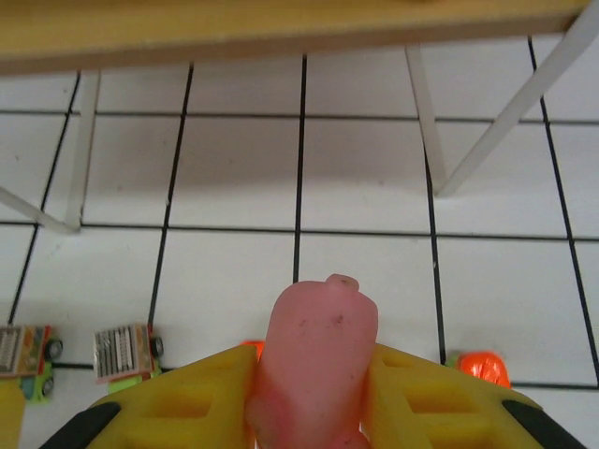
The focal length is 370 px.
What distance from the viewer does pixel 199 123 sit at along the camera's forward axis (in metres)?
0.31

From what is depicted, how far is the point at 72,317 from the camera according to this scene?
0.26 meters

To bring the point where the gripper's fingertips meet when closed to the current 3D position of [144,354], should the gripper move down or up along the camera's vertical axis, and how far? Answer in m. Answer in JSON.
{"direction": "down", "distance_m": 0.042}

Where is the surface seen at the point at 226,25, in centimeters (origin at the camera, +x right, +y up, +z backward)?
(-2.6, 7.2, -13.0)

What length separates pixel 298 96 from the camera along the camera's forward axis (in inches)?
12.32

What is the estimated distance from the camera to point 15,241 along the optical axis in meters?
0.28

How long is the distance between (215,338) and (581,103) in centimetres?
34.6

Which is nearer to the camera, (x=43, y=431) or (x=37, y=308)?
(x=43, y=431)

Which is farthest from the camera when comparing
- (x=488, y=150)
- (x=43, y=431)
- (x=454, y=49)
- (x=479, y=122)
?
(x=454, y=49)

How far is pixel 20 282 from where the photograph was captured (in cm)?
26.7

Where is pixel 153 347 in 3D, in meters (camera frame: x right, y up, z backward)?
(-0.095, -0.078, -0.240)

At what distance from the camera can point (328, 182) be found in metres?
0.29

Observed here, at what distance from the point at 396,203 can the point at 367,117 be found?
0.258 feet

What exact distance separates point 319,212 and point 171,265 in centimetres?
11.5

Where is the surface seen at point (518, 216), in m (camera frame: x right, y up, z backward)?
(0.164, 0.009, -0.275)

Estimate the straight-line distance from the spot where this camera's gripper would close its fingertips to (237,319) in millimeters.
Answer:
171

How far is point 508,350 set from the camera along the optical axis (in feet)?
0.80

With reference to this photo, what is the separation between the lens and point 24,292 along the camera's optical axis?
265mm

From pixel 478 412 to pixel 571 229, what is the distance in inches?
10.80

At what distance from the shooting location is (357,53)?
1.069 feet

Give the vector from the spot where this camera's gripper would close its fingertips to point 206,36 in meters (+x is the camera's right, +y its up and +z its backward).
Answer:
(-0.035, 0.102, -0.036)

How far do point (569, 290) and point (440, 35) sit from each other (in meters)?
0.22

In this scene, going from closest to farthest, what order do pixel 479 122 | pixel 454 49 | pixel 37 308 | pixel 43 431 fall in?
1. pixel 43 431
2. pixel 37 308
3. pixel 479 122
4. pixel 454 49

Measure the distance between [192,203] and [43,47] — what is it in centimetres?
16.1

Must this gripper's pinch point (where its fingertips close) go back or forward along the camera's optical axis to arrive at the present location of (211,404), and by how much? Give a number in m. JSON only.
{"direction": "back", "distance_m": 0.029}

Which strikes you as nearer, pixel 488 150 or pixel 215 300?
pixel 488 150
